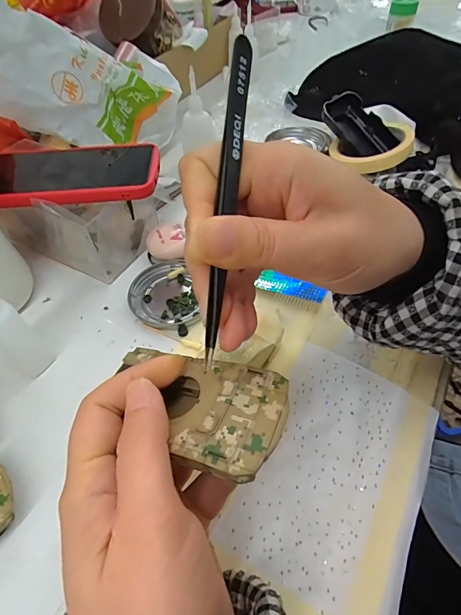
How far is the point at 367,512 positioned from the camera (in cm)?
22.1

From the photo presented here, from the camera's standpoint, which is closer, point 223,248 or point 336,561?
point 223,248

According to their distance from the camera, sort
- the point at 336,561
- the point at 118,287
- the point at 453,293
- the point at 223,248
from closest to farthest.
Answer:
the point at 223,248 < the point at 453,293 < the point at 336,561 < the point at 118,287

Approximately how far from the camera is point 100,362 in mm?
298

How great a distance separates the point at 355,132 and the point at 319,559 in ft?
1.561

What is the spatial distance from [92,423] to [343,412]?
0.178 m

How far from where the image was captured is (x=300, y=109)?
0.575 metres

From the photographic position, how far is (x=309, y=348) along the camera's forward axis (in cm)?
29.3

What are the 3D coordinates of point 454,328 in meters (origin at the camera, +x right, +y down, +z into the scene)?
(0.124, 0.012, 0.201)

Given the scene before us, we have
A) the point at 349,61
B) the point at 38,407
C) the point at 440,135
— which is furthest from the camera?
the point at 349,61

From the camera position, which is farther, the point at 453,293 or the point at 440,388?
the point at 440,388

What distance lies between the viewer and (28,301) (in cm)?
34.0

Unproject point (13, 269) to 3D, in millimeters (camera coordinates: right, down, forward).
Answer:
(-194, -34, 326)

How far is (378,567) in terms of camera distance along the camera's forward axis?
0.204m

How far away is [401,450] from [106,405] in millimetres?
195

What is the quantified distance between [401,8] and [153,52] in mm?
477

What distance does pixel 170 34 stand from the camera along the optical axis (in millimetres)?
562

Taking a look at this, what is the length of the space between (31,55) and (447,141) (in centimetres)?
47.6

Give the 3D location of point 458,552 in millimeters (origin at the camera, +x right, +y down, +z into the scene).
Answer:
(177, 191, 283)

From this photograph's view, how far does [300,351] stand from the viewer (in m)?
0.293

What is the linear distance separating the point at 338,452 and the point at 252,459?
12.9cm

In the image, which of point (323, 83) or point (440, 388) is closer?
point (440, 388)

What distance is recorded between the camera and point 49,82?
37.9cm
